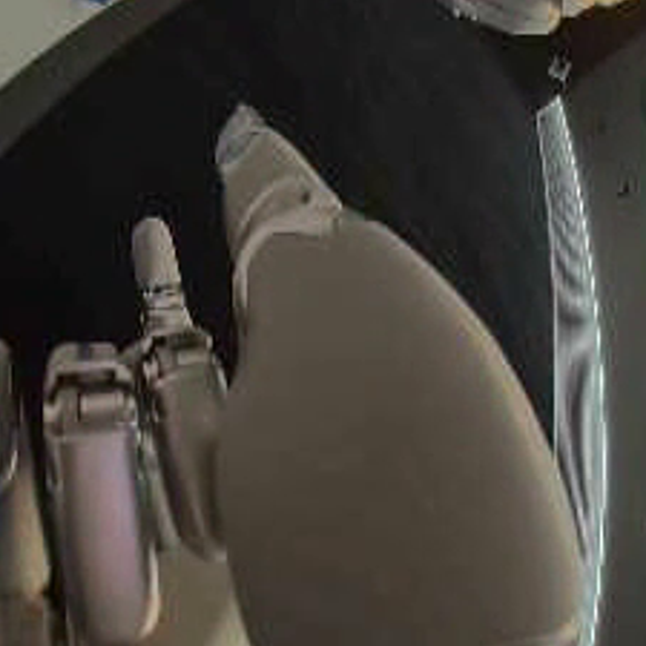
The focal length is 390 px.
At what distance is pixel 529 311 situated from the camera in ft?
4.975

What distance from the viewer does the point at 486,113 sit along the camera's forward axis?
1.762m

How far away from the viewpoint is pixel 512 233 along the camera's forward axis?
1.580 meters

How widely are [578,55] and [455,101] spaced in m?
1.362

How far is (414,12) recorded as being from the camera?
158.3 cm

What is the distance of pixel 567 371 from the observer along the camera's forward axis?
145.1 cm

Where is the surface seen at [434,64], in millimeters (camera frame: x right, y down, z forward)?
(520, -901, 1548)

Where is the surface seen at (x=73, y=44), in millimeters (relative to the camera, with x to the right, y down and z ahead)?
(-213, -199, 258)

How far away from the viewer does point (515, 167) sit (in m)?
1.803

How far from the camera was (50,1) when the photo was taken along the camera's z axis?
0.176 metres

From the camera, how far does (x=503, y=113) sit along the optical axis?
76.16 inches

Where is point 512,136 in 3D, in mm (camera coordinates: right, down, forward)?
(1051, -792, 1907)

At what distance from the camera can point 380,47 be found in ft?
4.262
